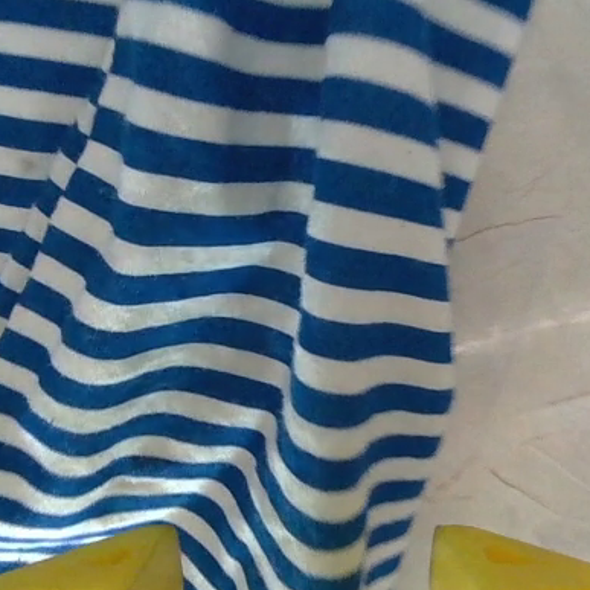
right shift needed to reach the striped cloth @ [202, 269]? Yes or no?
No.

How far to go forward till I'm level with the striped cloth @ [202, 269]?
1.9 centimetres.

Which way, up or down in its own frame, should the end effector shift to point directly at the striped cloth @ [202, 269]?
Up.

